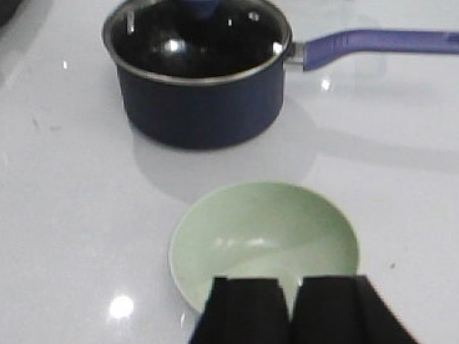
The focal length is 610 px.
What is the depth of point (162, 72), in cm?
54.6
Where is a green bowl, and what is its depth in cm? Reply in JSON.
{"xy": [278, 231], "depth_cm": 50.4}
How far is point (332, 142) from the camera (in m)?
0.600
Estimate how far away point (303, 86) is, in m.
0.663
